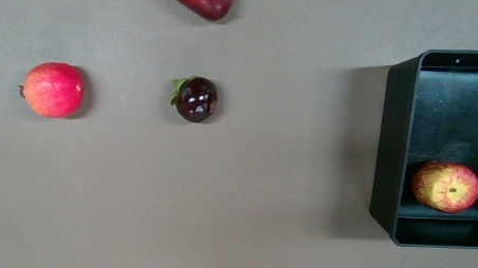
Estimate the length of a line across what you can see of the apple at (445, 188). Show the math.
Physical size ≈ 6.5 cm
Edges: (444, 211), (447, 163)
Size in pixels = √((447 − 444)² + (211 − 163)²) = 48 px
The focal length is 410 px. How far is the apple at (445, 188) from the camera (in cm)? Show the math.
Depth = focal length × physical size / size in pixels = 410 × 6.5 / 48 = 55.5 cm
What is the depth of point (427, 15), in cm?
55.1
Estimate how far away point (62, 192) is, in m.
0.639
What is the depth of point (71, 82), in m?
0.546
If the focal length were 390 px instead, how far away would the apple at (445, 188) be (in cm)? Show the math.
Depth = focal length × physical size / size in pixels = 390 × 6.5 / 48 = 52.8 cm
